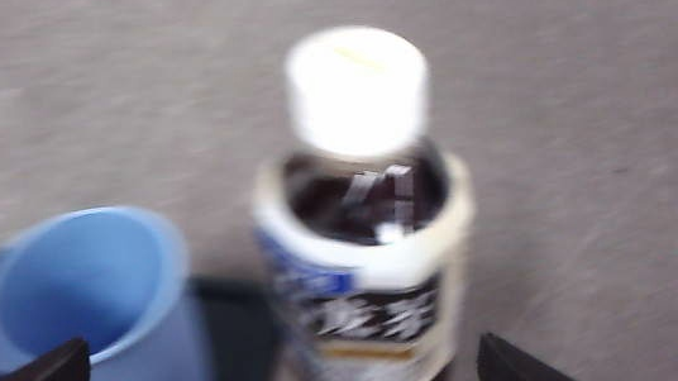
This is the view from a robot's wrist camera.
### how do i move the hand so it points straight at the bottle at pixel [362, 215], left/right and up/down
Right: 19mm and up: 22mm.

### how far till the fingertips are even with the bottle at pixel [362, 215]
Approx. 27mm.

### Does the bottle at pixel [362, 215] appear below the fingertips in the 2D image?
No.

